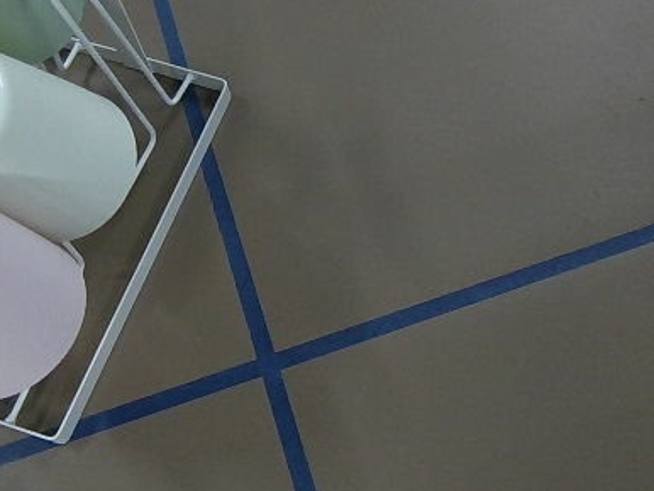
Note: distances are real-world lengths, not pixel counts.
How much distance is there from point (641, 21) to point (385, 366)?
0.905ft

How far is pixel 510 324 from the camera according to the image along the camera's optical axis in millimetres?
422

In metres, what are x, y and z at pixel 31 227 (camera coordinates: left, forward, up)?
(0.128, 0.347, 0.008)

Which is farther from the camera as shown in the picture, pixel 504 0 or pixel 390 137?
pixel 504 0

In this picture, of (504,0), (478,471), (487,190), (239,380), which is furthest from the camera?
(504,0)

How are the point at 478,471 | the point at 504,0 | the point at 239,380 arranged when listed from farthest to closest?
the point at 504,0 → the point at 239,380 → the point at 478,471

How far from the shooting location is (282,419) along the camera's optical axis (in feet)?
1.359

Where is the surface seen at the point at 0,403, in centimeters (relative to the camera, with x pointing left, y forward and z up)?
(17.2, 42.7, -8.4)

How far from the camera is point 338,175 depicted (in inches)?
18.32

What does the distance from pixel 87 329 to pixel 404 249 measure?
0.592 ft

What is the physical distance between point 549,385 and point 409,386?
2.88 inches

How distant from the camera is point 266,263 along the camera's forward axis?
44.8 cm

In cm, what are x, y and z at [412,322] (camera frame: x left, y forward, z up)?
(-4.7, 42.8, -4.2)

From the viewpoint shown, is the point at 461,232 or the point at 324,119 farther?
the point at 324,119

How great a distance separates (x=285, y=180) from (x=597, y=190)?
0.181 meters

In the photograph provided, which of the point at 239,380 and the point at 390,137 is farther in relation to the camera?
the point at 390,137

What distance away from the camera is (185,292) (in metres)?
0.445

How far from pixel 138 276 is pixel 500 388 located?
208 millimetres

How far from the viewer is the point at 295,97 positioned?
48.8cm

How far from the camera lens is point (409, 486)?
396mm

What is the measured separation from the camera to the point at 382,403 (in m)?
0.412

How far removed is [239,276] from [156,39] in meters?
0.177

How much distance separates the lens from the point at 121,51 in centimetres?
49.8
